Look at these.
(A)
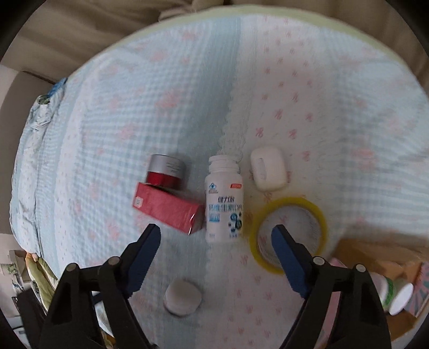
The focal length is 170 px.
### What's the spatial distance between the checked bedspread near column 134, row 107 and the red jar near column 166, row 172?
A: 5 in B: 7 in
B

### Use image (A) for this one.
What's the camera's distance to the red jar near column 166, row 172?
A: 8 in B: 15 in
A

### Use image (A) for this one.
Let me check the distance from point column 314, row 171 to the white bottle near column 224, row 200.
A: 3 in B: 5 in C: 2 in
B

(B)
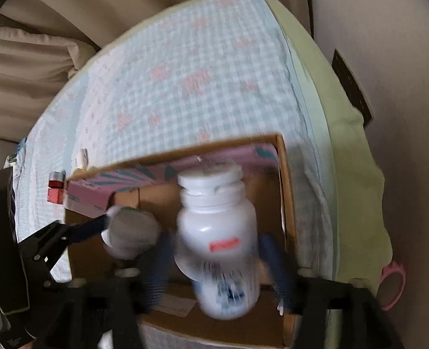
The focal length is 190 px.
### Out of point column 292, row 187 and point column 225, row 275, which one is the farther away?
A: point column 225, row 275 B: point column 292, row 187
B

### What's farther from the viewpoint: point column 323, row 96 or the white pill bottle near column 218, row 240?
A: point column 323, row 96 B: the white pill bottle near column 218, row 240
A

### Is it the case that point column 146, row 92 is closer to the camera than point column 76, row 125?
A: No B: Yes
B

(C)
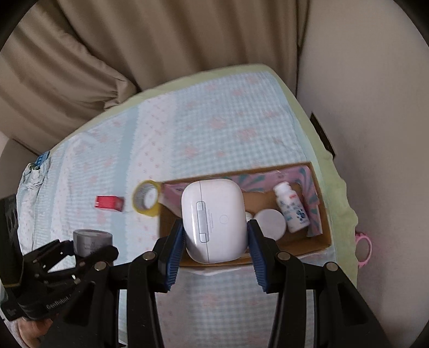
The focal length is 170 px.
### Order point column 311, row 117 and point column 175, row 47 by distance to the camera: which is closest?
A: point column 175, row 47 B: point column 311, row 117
A

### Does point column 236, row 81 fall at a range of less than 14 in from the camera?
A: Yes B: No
B

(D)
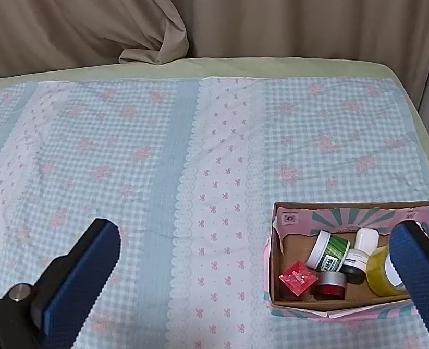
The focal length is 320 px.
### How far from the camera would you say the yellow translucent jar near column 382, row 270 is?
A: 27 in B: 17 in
B

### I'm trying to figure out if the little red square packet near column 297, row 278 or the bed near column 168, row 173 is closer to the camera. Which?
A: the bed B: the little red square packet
B

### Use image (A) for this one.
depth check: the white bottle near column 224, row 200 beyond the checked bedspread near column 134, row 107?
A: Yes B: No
B

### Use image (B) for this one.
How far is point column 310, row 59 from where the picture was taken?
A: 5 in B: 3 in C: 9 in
C

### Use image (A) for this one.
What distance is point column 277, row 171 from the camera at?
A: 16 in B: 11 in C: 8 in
C

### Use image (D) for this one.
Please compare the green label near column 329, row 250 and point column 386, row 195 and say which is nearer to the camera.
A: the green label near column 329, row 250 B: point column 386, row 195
A

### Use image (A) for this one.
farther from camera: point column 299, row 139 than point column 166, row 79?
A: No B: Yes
A

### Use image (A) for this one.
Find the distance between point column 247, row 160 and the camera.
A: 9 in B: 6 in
A

